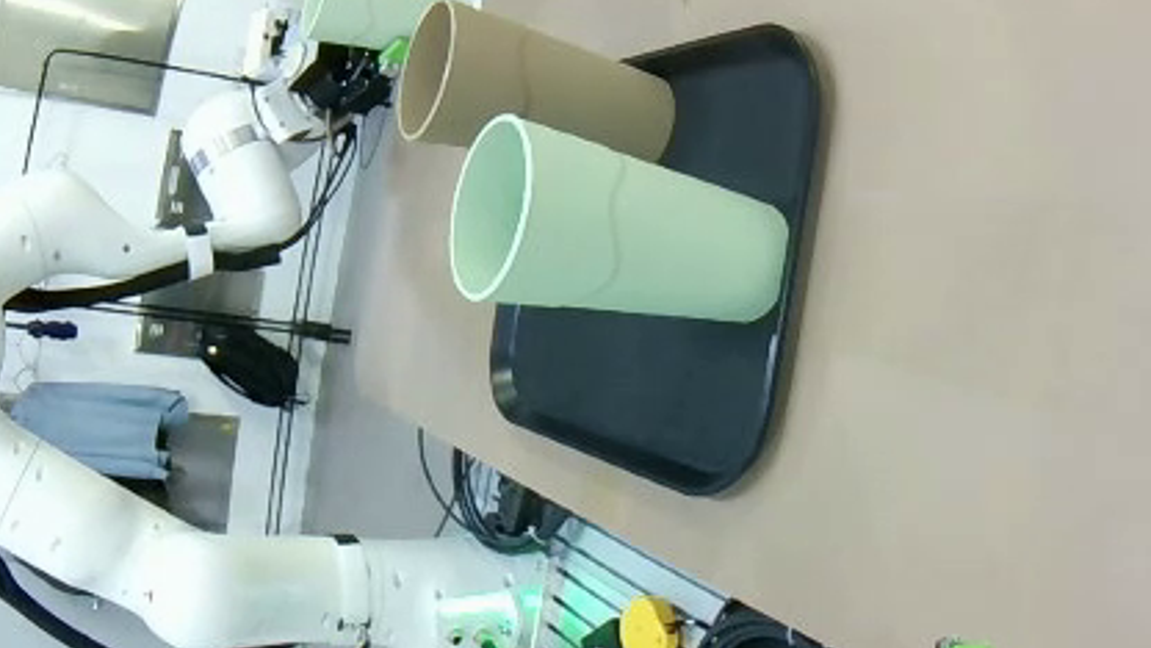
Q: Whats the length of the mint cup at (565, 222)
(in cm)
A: 16.9 centimetres
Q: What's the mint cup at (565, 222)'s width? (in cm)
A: 7.1 centimetres
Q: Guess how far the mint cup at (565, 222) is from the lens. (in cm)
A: 42.9 centimetres
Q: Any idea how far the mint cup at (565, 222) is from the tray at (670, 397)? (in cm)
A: 18.7 centimetres
